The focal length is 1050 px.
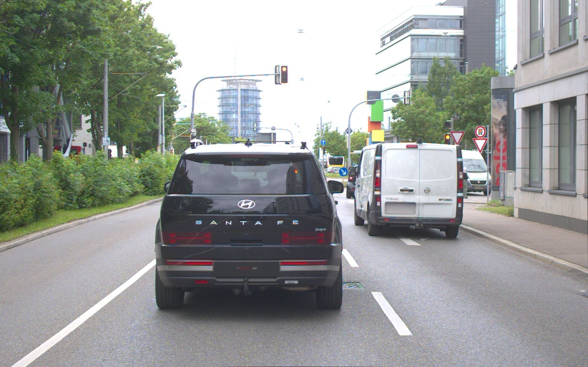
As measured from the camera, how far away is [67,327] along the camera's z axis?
992cm

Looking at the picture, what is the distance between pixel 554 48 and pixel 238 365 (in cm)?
1761

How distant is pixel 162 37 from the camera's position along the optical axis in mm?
76385

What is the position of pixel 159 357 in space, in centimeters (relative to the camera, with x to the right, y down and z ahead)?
(-106, 141, 838)

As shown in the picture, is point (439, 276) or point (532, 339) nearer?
point (532, 339)

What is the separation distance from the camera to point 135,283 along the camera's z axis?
43.8 ft

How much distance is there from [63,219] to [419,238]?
8880mm

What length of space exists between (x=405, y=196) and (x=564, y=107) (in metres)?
5.13

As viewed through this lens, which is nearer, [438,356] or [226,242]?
[438,356]

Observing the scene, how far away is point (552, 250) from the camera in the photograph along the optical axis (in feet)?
58.6

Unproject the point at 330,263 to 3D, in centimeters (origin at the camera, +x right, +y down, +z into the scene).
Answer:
(35, 75, 952)

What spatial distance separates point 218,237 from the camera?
378 inches

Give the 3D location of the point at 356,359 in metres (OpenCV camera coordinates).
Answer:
(0.51, 1.41, 8.31)

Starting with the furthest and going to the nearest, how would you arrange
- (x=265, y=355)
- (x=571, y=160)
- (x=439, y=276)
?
(x=571, y=160), (x=439, y=276), (x=265, y=355)

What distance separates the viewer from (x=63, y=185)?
1054 inches

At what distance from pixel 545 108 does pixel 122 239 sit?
36.2 feet

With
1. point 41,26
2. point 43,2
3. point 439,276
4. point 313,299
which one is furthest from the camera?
point 41,26

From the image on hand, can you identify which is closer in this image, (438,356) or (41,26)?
(438,356)

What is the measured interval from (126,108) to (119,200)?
37.6 m

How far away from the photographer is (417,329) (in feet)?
32.2

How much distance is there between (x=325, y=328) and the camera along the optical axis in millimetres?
9844

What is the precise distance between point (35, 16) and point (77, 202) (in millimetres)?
16384

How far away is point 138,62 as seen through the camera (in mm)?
68370
